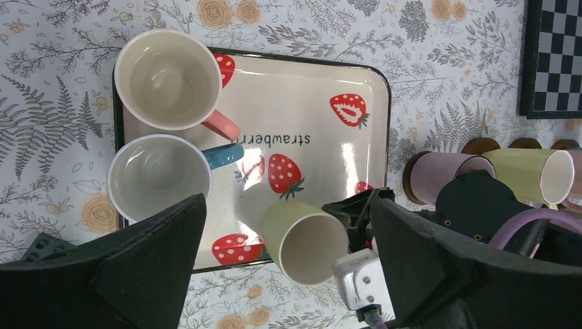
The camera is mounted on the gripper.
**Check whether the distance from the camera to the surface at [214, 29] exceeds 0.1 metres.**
Yes.

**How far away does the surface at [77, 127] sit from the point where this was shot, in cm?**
31.0

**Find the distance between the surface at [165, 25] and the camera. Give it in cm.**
32.9

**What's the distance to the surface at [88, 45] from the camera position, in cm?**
30.5

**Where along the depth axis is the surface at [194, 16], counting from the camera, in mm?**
339

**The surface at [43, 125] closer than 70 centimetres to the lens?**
Yes.

